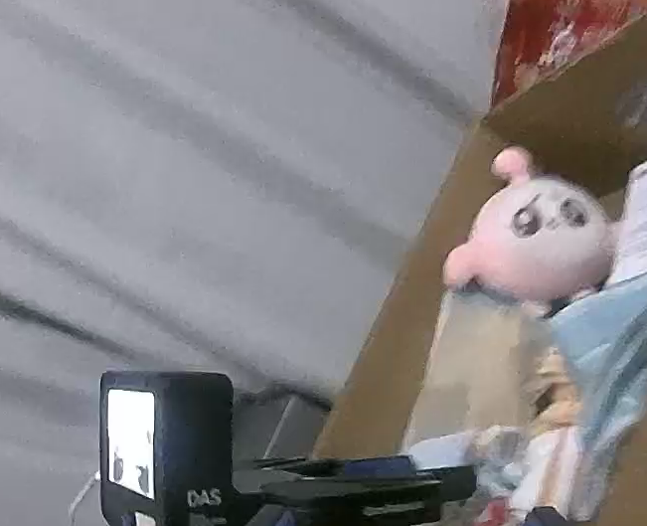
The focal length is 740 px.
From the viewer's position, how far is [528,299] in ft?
1.469

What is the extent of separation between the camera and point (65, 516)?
3.851 feet

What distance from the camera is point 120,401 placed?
0.315 metres

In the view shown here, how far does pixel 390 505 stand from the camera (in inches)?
13.22

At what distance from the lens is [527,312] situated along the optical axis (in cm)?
44.4

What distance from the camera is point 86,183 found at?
4.378ft

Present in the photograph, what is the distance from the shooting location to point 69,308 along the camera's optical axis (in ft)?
4.148

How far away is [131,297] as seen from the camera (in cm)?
132.8

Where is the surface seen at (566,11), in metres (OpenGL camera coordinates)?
(0.497, 0.549, -1.453)

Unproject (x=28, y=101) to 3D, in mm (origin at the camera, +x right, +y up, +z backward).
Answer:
(-554, 314, -1295)

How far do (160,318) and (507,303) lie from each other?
98.2cm

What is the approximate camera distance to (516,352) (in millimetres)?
439

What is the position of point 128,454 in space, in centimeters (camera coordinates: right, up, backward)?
(-8.5, -8.0, -30.5)
